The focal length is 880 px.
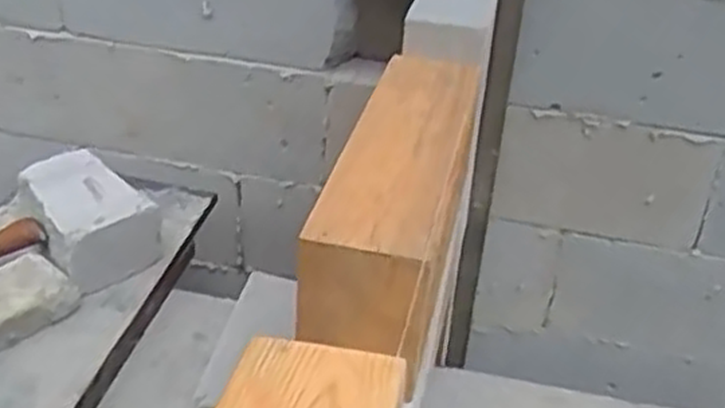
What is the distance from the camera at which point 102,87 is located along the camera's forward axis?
4.935 ft

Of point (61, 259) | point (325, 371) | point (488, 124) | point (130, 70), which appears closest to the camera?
point (325, 371)

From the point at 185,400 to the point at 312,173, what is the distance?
469 millimetres

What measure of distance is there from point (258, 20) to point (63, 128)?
0.417 m

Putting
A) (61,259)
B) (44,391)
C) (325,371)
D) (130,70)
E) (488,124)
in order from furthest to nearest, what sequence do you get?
(130,70)
(488,124)
(61,259)
(44,391)
(325,371)

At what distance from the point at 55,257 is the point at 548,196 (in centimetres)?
75.8

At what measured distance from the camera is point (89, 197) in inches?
48.57

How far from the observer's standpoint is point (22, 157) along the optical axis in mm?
1555

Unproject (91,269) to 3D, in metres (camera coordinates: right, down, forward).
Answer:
(-0.360, 0.087, 1.183)

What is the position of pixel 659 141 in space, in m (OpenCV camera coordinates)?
(0.454, -0.095, 1.333)

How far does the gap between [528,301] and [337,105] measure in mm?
477

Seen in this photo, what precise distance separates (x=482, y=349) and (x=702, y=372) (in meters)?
0.381

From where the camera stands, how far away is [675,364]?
1499mm

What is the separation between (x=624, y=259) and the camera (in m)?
1.448

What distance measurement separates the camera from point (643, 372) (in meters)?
1.530

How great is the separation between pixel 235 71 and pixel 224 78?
0.078ft

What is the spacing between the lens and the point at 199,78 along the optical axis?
1.471m

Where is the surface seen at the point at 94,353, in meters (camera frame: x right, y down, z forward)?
(-0.335, 0.188, 1.109)

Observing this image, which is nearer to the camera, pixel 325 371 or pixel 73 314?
pixel 325 371

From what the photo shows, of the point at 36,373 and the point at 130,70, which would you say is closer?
the point at 36,373

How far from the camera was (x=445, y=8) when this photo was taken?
1.252m

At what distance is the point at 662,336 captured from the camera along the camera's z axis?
4.895 ft

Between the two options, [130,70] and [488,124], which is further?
[130,70]
